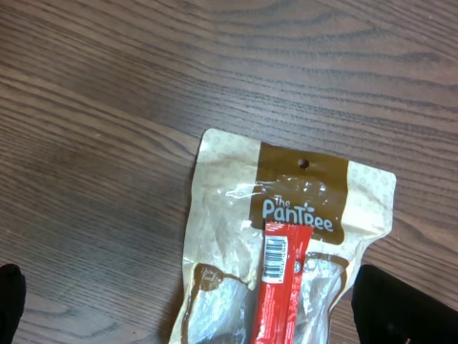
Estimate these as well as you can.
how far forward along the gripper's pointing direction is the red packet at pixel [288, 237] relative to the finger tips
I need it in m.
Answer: 0.101 m
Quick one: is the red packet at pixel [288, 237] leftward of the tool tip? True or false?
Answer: false
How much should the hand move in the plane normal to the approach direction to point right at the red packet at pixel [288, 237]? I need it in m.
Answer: right: 0.073 m, down: 0.062 m
